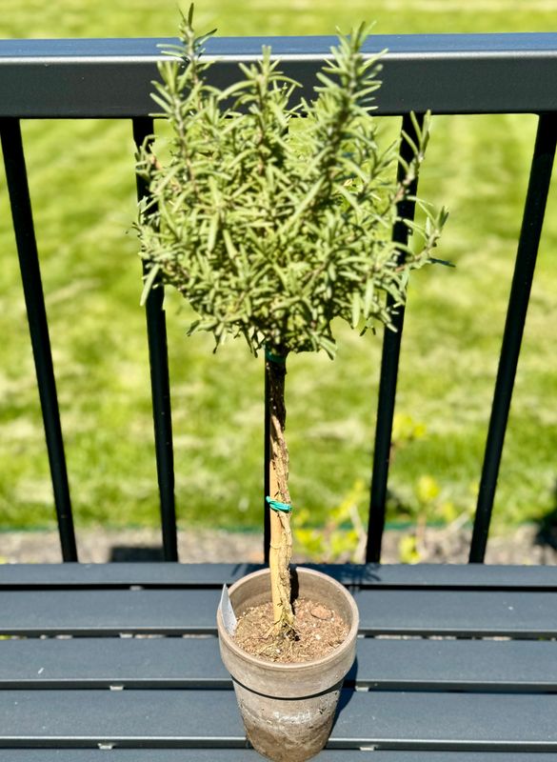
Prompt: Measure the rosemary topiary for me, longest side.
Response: About 45.7 cm.

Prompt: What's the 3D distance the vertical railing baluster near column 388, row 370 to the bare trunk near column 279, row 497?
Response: About 25.1 cm.

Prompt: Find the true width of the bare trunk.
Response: About 1.7 cm.

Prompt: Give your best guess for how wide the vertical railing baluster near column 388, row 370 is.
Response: About 1.6 cm.

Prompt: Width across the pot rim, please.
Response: About 12.2 cm.

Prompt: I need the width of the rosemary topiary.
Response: About 24.2 cm.

